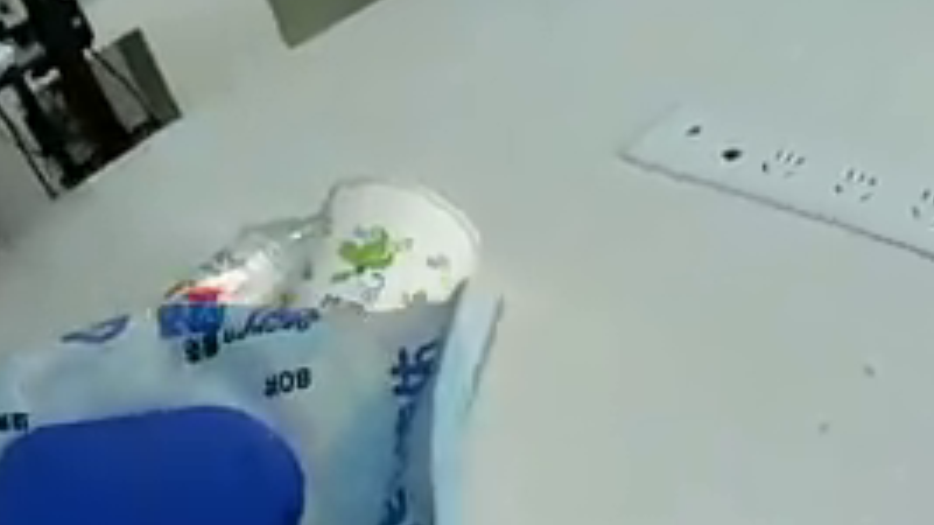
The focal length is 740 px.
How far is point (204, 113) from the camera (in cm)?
67.8
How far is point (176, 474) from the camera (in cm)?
17.5
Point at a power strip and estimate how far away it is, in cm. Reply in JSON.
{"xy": [932, 215], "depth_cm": 27.6}
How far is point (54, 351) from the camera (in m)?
0.204
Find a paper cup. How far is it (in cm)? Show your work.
Location: (397, 246)
Opposite edges: (318, 238), (474, 262)
Size in pixels = sqrt((474 - 318)^2 + (262 - 238)^2) = 158 px
Physical size: about 6.6 cm
Depth = focal length * physical size / size in pixels = 740 * 6.6 / 158 = 30.9 cm
